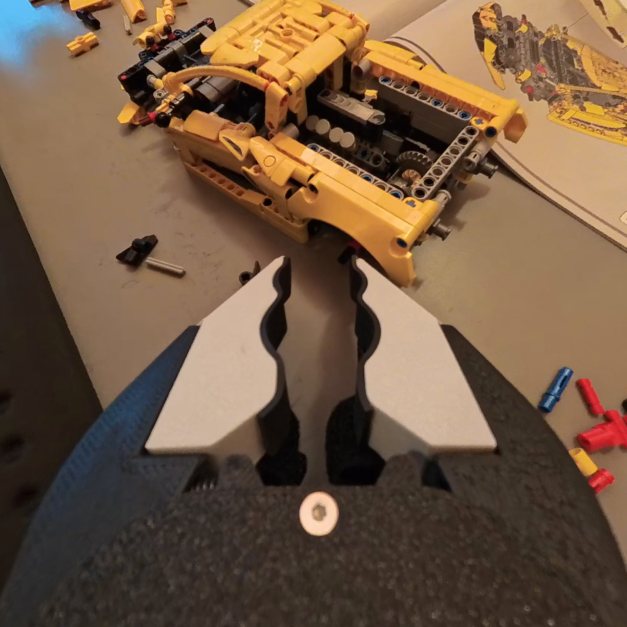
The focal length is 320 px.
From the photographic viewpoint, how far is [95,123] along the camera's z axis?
0.754 feet

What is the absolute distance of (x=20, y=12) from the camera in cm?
28.7

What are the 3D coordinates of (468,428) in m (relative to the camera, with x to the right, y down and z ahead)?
(0.032, 0.023, 0.066)

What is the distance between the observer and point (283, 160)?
146 mm

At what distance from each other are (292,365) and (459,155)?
0.13 meters

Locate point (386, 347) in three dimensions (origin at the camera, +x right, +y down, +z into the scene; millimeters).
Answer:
(20, 9, 86)

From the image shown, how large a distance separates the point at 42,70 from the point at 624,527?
0.46 metres

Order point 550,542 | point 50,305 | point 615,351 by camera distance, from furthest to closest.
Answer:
point 50,305 > point 615,351 > point 550,542

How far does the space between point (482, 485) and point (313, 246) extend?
0.483ft

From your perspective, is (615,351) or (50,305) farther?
(50,305)

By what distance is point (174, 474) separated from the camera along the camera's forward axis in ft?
0.20

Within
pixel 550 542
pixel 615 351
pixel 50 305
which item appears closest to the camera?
pixel 550 542

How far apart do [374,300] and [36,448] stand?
0.15m

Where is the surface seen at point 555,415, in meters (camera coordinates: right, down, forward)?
(0.111, 0.046, 0.145)

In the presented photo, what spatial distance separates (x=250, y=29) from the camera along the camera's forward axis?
15.0 cm

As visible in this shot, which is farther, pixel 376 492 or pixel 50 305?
pixel 50 305

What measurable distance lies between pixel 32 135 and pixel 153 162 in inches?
3.86

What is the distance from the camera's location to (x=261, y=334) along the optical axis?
92mm

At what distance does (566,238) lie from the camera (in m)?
0.17

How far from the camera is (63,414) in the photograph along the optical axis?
5.72 inches

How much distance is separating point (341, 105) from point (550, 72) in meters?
0.17

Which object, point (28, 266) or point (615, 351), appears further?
point (28, 266)

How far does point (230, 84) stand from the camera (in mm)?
178
